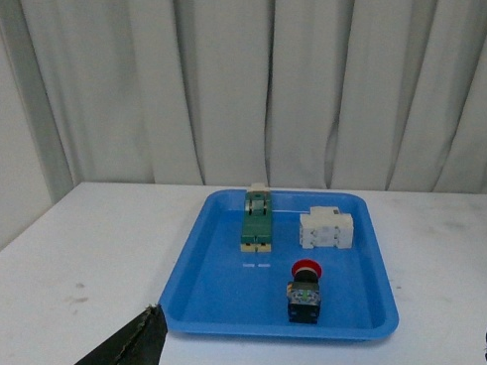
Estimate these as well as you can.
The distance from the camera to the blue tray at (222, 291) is twenty inches.
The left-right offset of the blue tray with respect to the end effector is three inches left.
